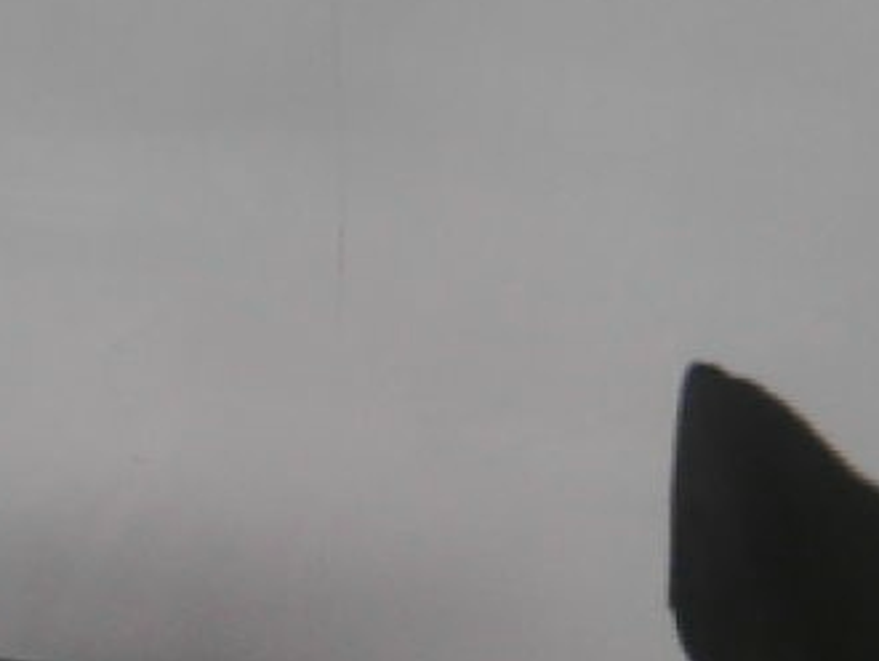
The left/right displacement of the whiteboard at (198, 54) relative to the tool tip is 0.7 in to the left.
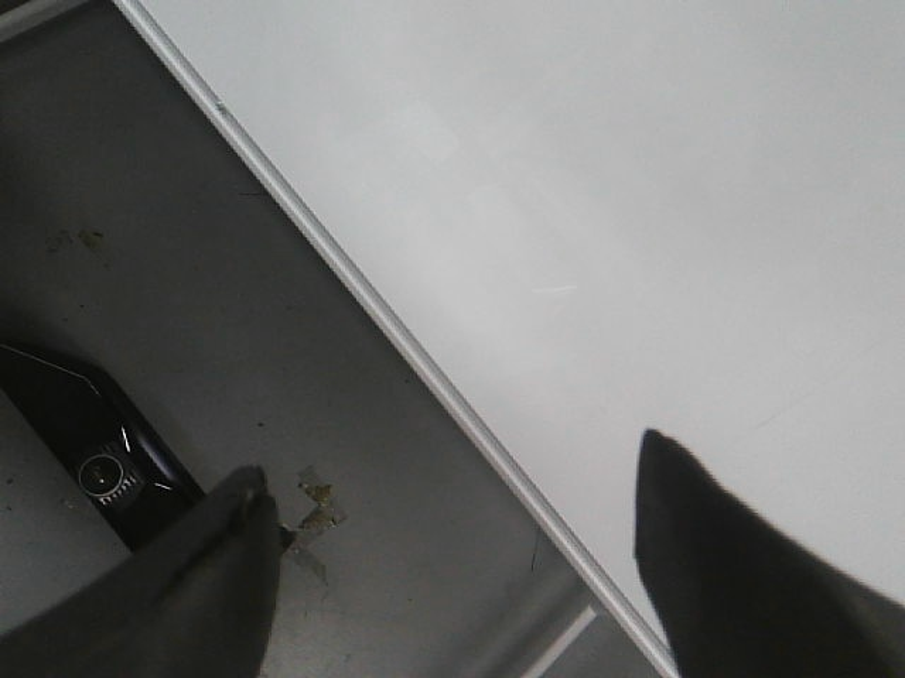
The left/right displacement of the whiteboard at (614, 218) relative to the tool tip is 3.1 in to the right.
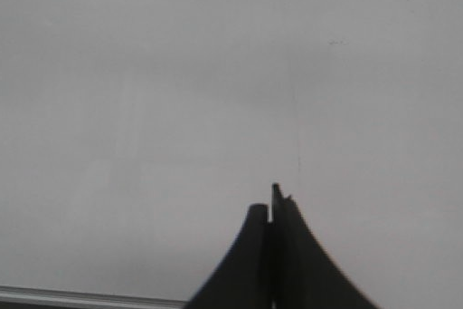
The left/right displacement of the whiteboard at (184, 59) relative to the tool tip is 2.5 in to the left.
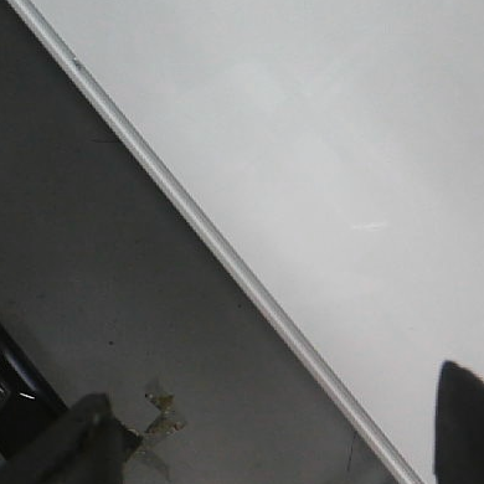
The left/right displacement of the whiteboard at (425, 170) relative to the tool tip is 3.3 in to the right.
